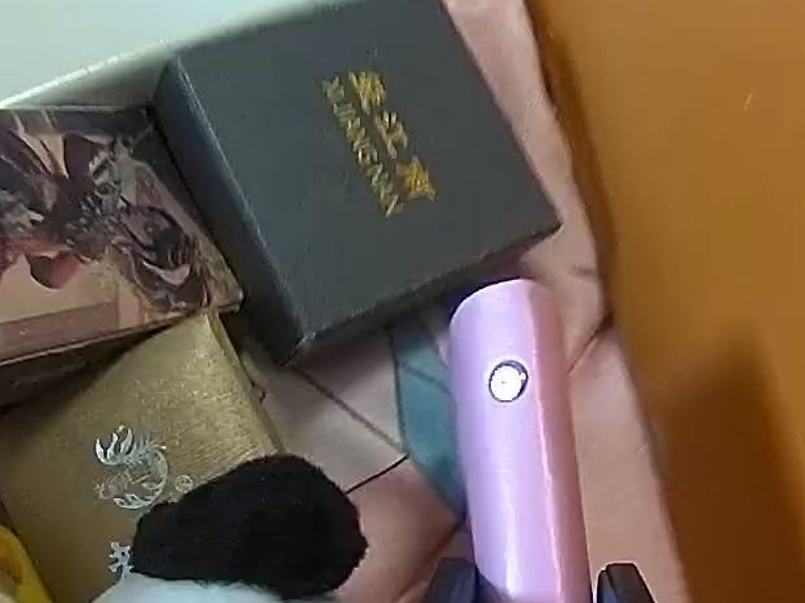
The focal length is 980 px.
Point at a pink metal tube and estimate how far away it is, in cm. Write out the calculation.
Position in the image: (525, 475)
Endpoints: (478, 574), (586, 563)
Size in pixels = √((586 − 478)² + (574 − 563)²) = 109 px
Actual size ≈ 1.6 cm
Distance = focal length × actual size ÷ size in pixels = 980 × 1.6 ÷ 109 = 14.4 cm
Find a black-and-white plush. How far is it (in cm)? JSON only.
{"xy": [244, 553], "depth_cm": 14.3}
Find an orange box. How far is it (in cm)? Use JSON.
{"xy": [754, 213], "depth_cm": 19.4}
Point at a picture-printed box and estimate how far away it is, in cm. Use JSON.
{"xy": [21, 253], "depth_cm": 16.9}
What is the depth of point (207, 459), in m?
0.186
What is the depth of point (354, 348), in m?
0.234
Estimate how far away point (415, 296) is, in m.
0.219
